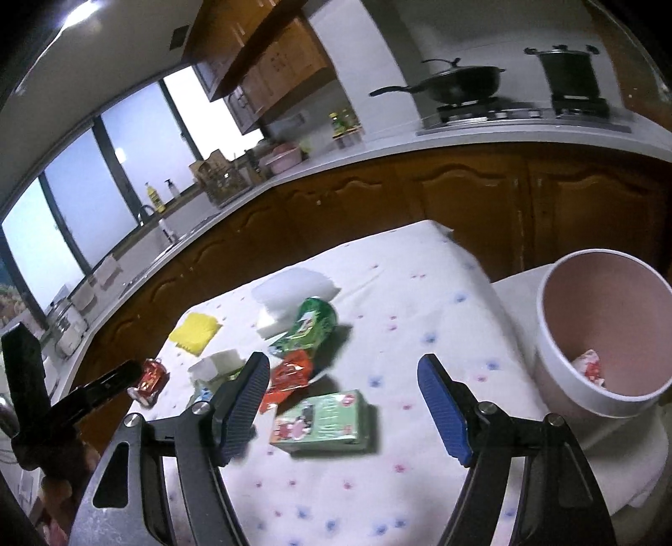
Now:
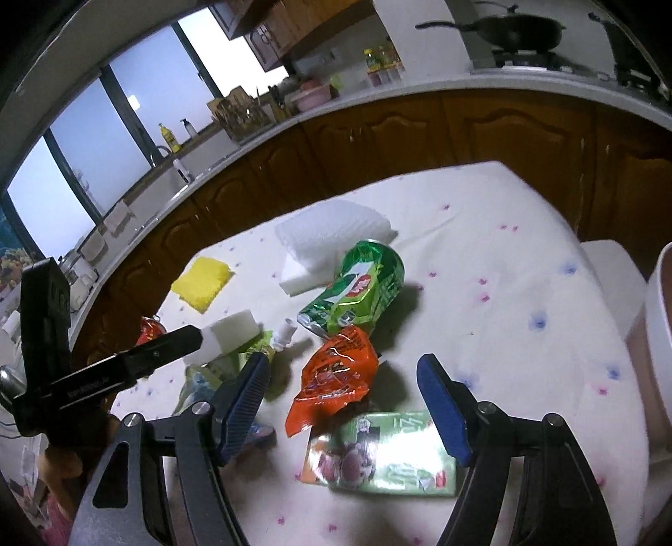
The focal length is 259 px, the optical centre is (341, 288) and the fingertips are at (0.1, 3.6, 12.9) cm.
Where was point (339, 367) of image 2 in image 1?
[290, 371]
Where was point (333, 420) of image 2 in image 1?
[288, 403]
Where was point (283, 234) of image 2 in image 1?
[257, 295]
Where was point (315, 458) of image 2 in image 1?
[277, 427]
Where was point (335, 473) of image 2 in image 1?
[289, 434]
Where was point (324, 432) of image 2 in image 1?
[283, 411]
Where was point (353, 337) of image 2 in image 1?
[299, 354]
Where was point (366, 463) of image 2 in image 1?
[306, 426]
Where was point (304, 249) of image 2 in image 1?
[273, 305]
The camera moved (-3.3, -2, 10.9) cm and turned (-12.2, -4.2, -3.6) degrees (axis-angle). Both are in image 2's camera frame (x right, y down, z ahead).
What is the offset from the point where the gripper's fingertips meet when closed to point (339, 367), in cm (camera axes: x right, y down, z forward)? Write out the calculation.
Match in image 1: (290, 371)
Lens distortion: too large to triangulate
Depth ~ 14.6 cm
Right of the camera = (x - centre x) * depth / focal length = (339 - 341) * 14.6 / 259 = -0.1 cm
Down from the camera = (y - centre y) * depth / focal length = (367 - 288) * 14.6 / 259 = 4.5 cm
From the fingertips = (right, down, depth) - fingertips = (-0.1, 4.5, 14.6) - (0.1, 3.6, 12.9) = (-0.2, 0.9, 1.7) cm
Between the fingers? maybe
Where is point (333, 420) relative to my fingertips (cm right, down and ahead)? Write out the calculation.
Match in image 1: (288, 403)
Lens distortion: small
With the camera's turn undone = (288, 403) rotated by (12.2, 4.2, 3.6) degrees = (305, 338)
Shift in y = 338 - 420 = -82 px
Pixels from centre = 338 - 288 = 50 px
Depth = (focal length * move down - pixels from centre * move ahead) / shift = (259 * (-2) - 50 * 10.9) / (-82) = (-518 - 545) / (-82) = -1063 / (-82) = 13.0 cm
Right of the camera ~ -0.4 cm
Down from the camera ~ 7.3 cm
From the fingertips = (right, down, depth) - fingertips = (-0.4, 7.3, 13.0) - (0.1, 3.6, 12.9) = (-0.5, 3.7, 0.1) cm
Between the fingers? no
